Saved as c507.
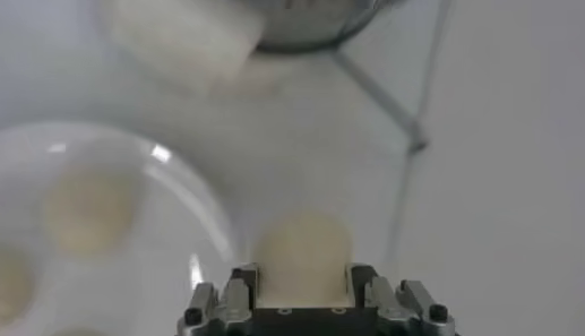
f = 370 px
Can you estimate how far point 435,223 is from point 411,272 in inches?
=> 3.4 inches
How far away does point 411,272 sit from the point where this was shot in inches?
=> 21.3 inches
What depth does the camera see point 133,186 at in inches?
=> 15.0 inches
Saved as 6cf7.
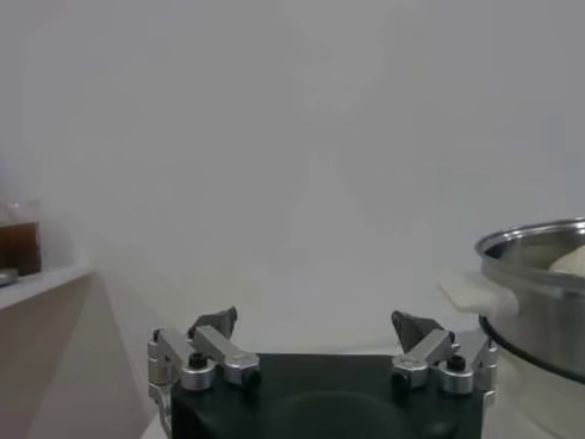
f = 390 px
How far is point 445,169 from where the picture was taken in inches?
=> 25.7 inches
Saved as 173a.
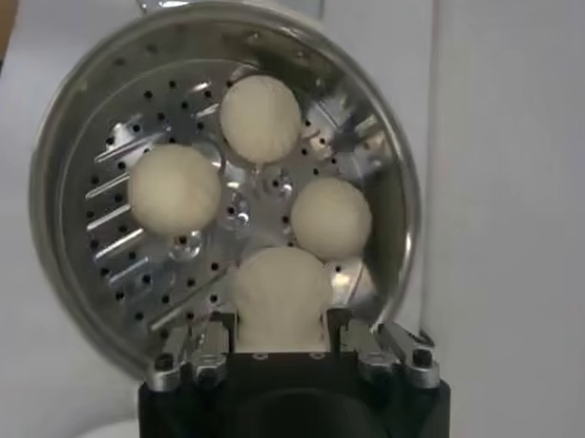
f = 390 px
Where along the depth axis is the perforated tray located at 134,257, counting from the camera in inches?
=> 12.4 inches
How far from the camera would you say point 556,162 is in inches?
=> 20.6 inches
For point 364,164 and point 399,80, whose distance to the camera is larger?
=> Point 399,80
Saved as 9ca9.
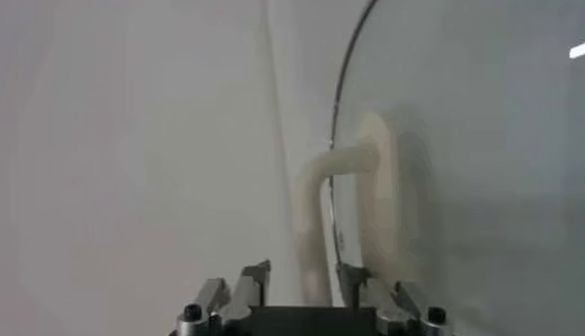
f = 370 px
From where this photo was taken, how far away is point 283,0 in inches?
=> 17.2 inches
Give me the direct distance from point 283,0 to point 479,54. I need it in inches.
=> 13.0 inches
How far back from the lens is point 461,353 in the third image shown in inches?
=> 21.9 inches
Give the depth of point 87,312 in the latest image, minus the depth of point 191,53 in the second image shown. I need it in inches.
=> -7.2 inches
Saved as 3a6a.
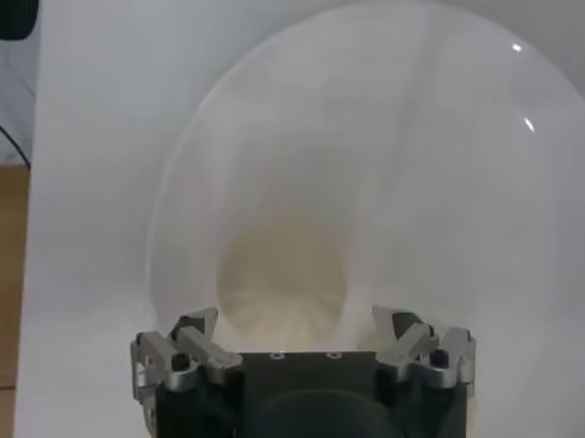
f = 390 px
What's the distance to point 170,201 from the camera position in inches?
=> 8.9 inches
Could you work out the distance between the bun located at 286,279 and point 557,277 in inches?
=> 7.5 inches
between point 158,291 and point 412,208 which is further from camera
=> Point 412,208
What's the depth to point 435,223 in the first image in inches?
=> 22.5 inches
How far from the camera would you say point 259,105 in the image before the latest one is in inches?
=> 22.0 inches
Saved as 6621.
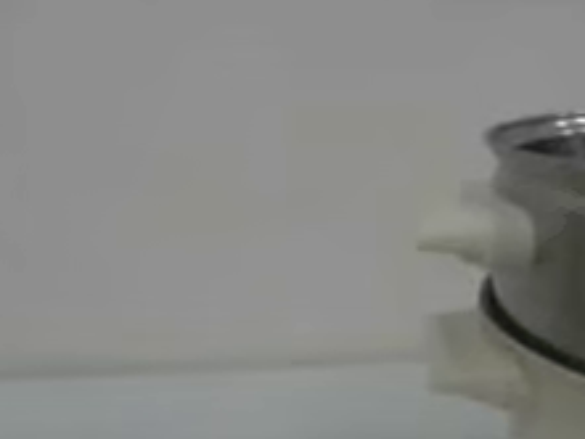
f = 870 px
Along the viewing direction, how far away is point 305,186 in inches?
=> 27.8 inches
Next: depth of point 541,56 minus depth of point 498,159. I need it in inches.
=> 12.6 inches
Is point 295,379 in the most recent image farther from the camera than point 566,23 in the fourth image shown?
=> Yes
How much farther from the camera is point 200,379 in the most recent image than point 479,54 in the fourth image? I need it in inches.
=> 21.4 inches
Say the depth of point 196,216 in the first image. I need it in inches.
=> 15.7 inches
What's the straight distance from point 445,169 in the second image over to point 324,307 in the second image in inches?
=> 12.4 inches
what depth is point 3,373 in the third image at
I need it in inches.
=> 15.0 inches
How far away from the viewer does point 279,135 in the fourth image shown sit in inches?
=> 21.7 inches
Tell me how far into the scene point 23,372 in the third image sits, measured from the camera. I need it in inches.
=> 15.3 inches
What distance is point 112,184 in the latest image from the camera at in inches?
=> 27.8 inches
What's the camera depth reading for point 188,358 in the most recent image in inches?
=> 29.0 inches
